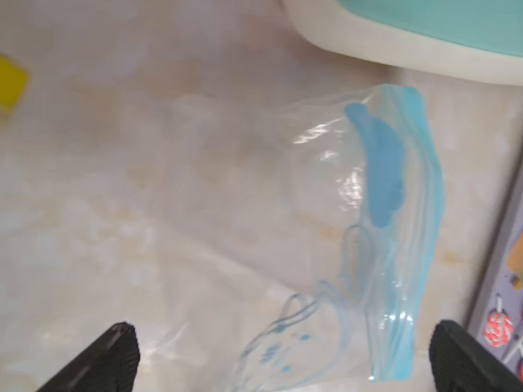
Lining my fingers up with the emptied ziploc bag at (313,212) takes a sideways move of 0.020 meters to the right.
The estimated depth of the emptied ziploc bag at (313,212) from the camera is 0.186 meters.
